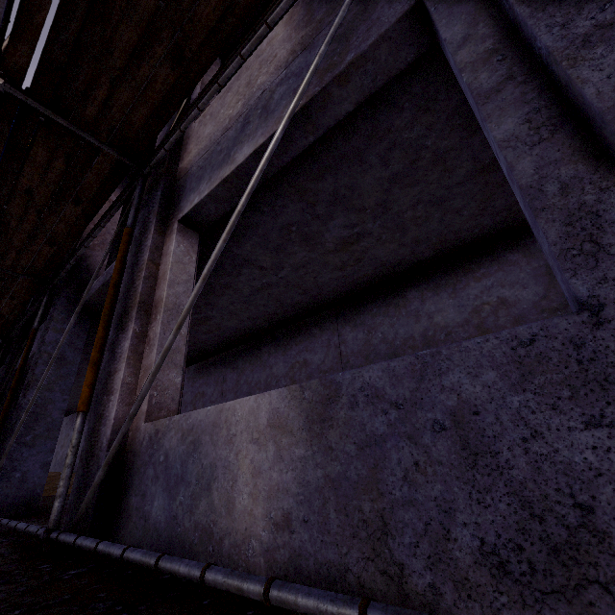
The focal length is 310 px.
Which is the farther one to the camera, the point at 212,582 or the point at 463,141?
the point at 463,141

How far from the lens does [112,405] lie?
106 inches

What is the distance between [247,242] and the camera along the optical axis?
15.4 feet

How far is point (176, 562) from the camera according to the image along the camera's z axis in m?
1.29

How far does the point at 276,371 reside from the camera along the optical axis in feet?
24.5

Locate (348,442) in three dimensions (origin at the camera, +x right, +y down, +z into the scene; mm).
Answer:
(175, 580, 1320)

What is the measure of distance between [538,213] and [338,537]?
1.45m

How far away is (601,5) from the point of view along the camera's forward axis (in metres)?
1.05

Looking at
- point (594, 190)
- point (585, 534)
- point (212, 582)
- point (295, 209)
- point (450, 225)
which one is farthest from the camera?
point (450, 225)

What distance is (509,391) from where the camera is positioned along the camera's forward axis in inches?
39.7

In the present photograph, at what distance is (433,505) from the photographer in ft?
3.43

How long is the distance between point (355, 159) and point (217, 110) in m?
1.88

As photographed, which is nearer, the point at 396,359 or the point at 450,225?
the point at 396,359

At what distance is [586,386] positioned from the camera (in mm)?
893

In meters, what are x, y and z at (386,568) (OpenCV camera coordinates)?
(0.28, 0.92, 1.08)

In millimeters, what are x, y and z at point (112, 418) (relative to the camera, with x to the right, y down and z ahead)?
(-1660, 947, 2623)

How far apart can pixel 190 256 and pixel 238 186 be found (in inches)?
38.6

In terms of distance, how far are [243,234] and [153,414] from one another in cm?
277

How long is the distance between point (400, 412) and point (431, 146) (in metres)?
3.28

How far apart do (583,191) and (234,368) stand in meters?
8.32

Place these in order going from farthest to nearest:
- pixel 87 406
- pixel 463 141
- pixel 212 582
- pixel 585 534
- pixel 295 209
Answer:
1. pixel 295 209
2. pixel 463 141
3. pixel 87 406
4. pixel 212 582
5. pixel 585 534

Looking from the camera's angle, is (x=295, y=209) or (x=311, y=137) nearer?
(x=311, y=137)

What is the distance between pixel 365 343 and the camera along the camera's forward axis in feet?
19.9
